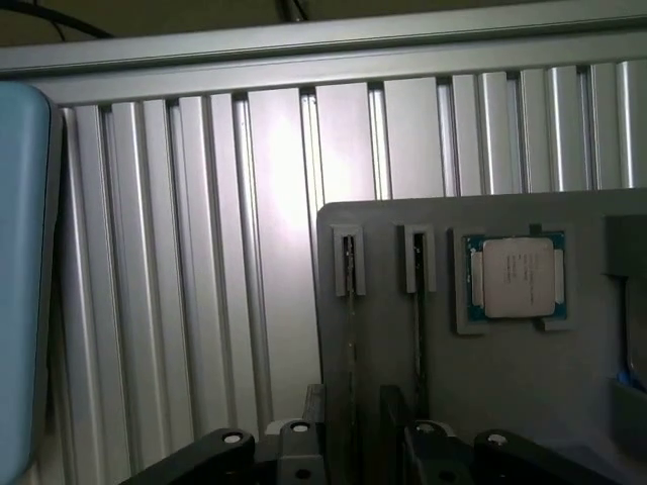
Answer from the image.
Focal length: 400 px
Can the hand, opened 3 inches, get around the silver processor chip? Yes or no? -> Yes.
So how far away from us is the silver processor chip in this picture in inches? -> 8.2
